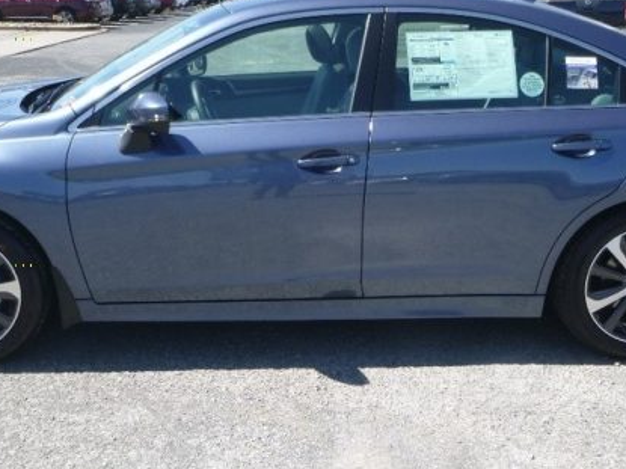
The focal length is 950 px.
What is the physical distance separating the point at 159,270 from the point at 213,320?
0.32 m

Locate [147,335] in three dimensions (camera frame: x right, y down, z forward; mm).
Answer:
(-801, 485, 4626)

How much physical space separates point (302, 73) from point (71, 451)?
1.92 meters

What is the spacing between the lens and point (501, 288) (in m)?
4.20

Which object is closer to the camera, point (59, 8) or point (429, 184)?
point (429, 184)

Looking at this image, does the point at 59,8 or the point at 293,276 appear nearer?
the point at 293,276

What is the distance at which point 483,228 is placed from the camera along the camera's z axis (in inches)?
161

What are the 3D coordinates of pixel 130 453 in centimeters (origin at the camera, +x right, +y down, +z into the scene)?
(-66, 79, 351)

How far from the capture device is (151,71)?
4110mm

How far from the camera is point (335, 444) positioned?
3583 millimetres

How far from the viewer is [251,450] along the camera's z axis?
3.54 metres

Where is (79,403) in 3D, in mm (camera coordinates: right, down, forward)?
(-948, 683, 3901)

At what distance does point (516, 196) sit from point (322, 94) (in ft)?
3.13

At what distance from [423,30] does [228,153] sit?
1.04 m

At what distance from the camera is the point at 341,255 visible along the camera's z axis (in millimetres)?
4079

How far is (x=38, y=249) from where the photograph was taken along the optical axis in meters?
4.09

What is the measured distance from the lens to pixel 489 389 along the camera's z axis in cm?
402

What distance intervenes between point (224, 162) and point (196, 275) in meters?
0.50

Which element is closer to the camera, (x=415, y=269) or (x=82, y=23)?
(x=415, y=269)

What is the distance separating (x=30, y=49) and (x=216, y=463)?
2180cm

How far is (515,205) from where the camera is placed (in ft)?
13.4
